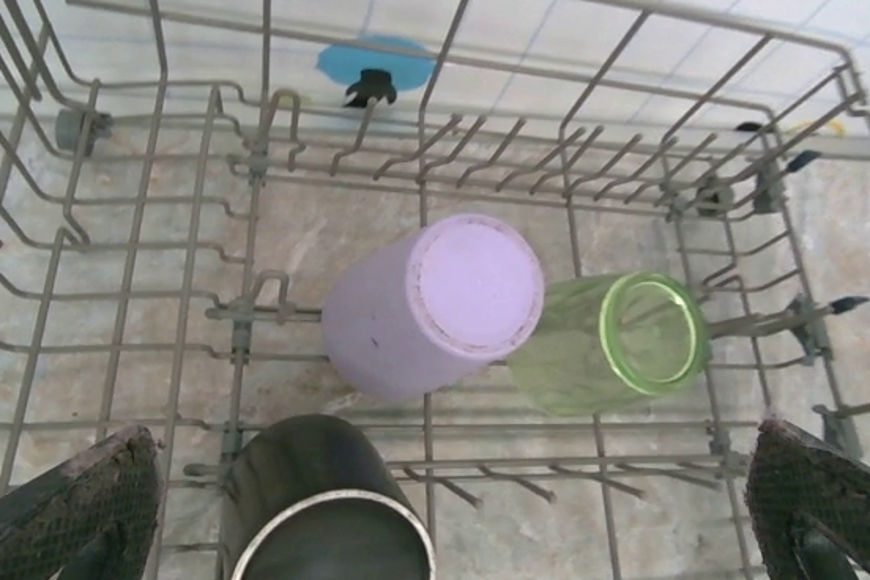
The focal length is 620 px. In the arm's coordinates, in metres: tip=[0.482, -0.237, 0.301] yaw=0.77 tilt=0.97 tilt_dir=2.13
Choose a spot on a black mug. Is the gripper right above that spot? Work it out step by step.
Black mug: pixel (323, 535)
Where the gripper would land: (333, 510)
Gap right in the picture ≈ -0.003 m
Gap up in the picture ≈ -0.009 m
Picture right, in the arm's axes = (cos(yaw), sin(yaw)) = (cos(0.77), sin(0.77)) = (0.718, 0.696)
Picture up, in the arm's axes = (-sin(yaw), cos(yaw)) = (-0.696, 0.718)
Move = gap right × picture right + gap up × picture up = -0.003 × (0.718, 0.696) + (-0.009) × (-0.696, 0.718) = (0.004, -0.009) m
Goal = tip + move = (0.482, -0.237) + (0.004, -0.009) = (0.486, -0.246) m
Length of the move = √(0.004² + (-0.009)²) = 0.010 m
Lined up (within 0.02 m)? 0.010 < 0.02, so yes
